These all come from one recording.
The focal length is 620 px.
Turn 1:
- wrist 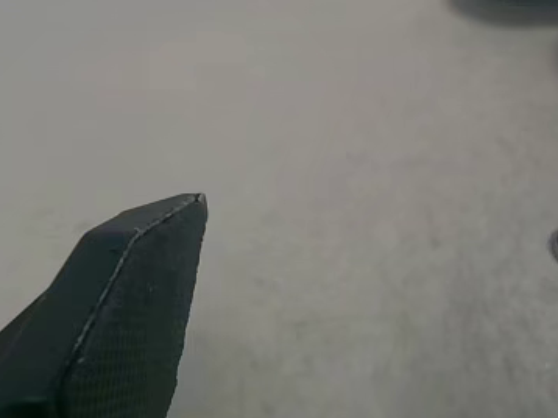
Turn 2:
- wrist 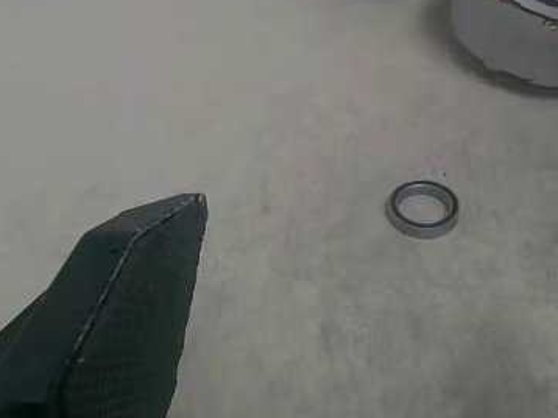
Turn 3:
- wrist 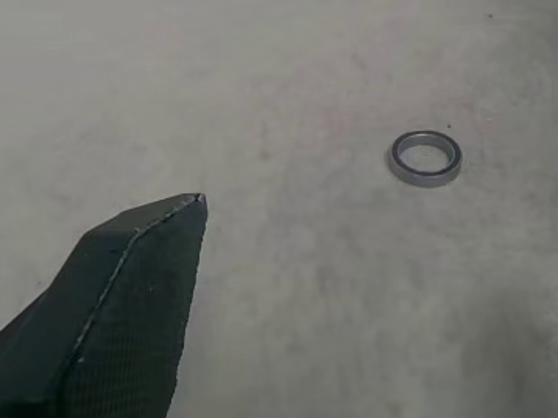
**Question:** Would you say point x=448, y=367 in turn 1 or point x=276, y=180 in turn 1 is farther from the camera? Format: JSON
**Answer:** {"value": "point x=276, y=180 in turn 1"}

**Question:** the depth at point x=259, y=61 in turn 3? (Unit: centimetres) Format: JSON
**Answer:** {"value_cm": 17.4}

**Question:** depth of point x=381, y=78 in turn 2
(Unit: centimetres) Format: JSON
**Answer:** {"value_cm": 18.6}

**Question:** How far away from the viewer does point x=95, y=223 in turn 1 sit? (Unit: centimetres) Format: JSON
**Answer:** {"value_cm": 18.1}

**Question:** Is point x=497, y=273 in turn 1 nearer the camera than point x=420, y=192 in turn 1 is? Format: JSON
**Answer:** {"value": true}

